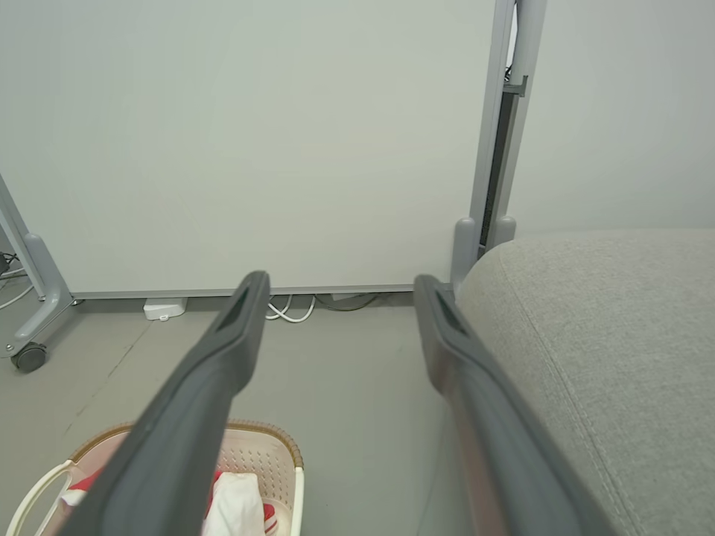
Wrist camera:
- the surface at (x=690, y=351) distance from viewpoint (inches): 10.3
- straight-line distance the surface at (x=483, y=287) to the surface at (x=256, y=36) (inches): 20.7
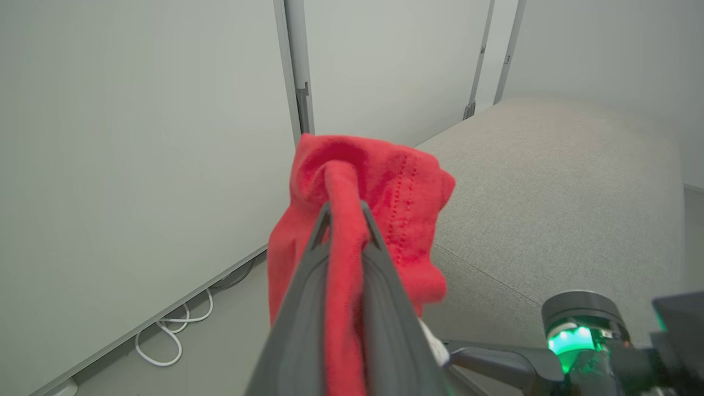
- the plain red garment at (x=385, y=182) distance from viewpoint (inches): 4.0
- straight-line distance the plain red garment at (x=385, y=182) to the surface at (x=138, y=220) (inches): 24.1
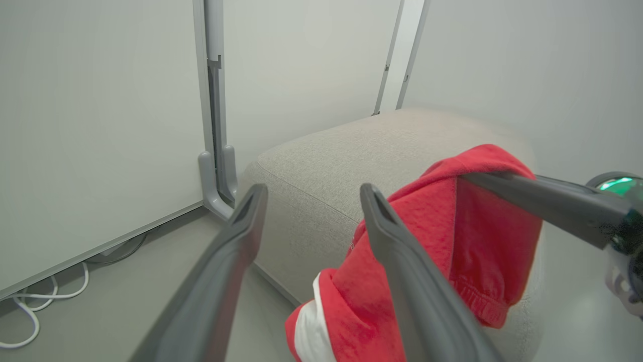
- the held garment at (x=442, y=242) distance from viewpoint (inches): 5.8
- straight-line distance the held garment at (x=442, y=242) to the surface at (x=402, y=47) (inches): 59.3
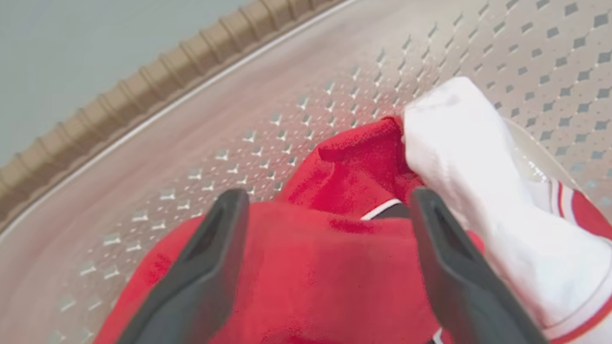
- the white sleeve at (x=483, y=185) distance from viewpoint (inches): 6.0
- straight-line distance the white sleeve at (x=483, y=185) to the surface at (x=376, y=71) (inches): 2.6
